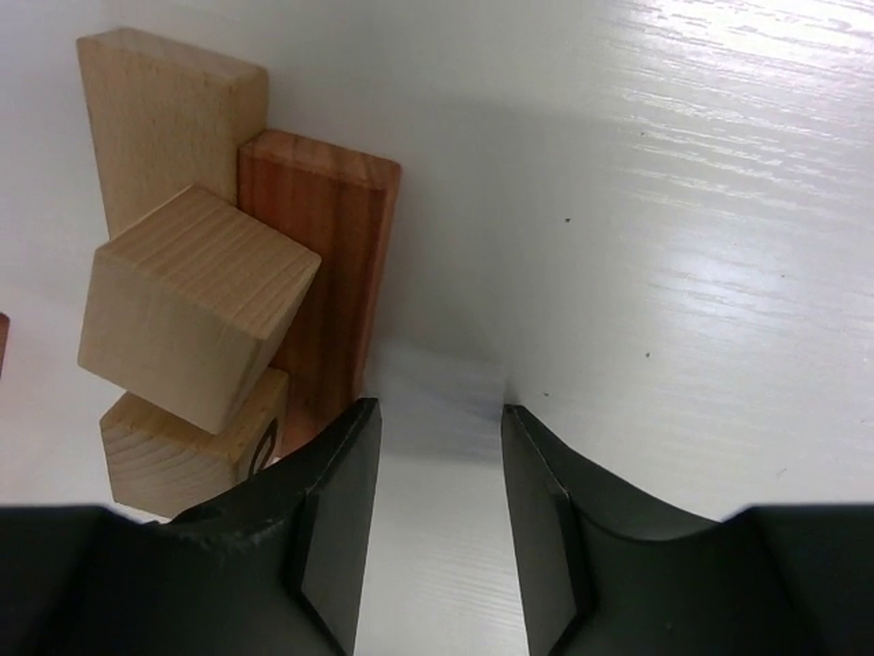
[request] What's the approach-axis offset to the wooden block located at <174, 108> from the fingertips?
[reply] 1.5cm
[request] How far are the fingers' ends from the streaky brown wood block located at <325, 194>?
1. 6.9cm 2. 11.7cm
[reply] 1
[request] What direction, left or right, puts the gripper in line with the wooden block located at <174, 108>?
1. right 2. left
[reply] 2
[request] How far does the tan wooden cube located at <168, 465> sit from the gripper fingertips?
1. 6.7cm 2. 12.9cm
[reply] 1
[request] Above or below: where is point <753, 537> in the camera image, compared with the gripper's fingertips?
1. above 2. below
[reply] 2
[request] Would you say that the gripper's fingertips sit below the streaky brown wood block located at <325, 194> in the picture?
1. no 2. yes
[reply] 2
